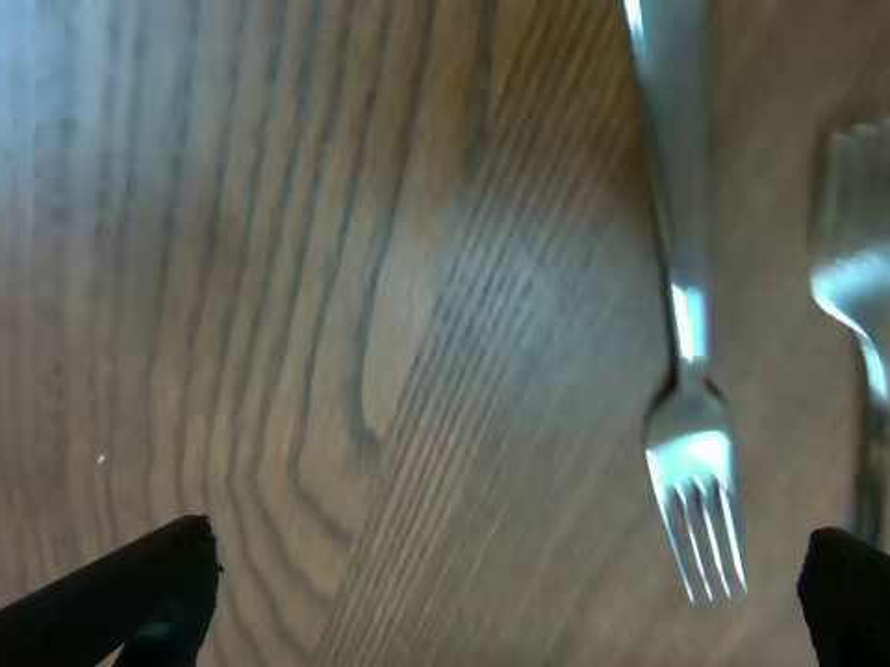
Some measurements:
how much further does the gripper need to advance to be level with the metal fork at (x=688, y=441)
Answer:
7.7 cm
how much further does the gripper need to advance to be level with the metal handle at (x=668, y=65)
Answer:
7.0 cm
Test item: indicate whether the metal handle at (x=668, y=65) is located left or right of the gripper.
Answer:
right
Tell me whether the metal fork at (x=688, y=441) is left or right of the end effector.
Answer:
right
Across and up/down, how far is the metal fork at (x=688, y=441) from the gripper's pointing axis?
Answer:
right 5.3 cm / down 3.5 cm
